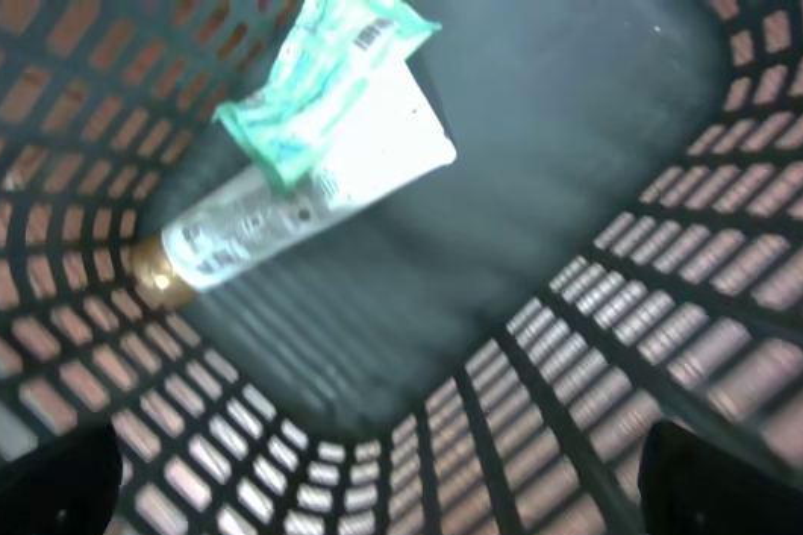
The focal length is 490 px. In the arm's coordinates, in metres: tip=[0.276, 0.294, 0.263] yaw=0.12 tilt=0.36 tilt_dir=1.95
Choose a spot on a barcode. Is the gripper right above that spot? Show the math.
Barcode: pixel (378, 28)
Spot straight below the gripper: (404, 286)
Error right in the image ≈ -0.016 m
Error up in the image ≈ 0.153 m
Image right, in the arm's axes = (cos(yaw), sin(yaw)) = (cos(0.12), sin(0.12)) = (0.993, 0.120)
Image up, in the arm's axes = (-sin(yaw), cos(yaw)) = (-0.120, 0.993)
Move = error right × image right + error up × image up = -0.016 × (0.993, 0.120) + 0.153 × (-0.120, 0.993) = (-0.034, 0.150) m
New position = tip + move = (0.276, 0.294) + (-0.034, 0.150) = (0.242, 0.444) m
Length of the move = √((-0.034)² + 0.150²) = 0.154 m
Lined up (within 0.02 m)? 0.154 ≥ 0.02, so no
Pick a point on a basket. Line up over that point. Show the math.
Basket: pixel (408, 391)
Spot straight below the gripper: (404, 286)
Error right in the image ≈ 0.004 m
Error up in the image ≈ -0.074 m
Image right, in the arm's axes = (cos(yaw), sin(yaw)) = (cos(0.12), sin(0.12)) = (0.993, 0.120)
Image up, in the arm's axes = (-sin(yaw), cos(yaw)) = (-0.120, 0.993)
Move = error right × image right + error up × image up = 0.004 × (0.993, 0.120) + (-0.074) × (-0.120, 0.993) = (0.013, -0.073) m
New position = tip + move = (0.276, 0.294) + (0.013, -0.073) = (0.289, 0.221) m
Length of the move = √(0.013² + (-0.073)²) = 0.074 m
Lined up already (within 0.02 m)? 0.074 ≥ 0.02, so no
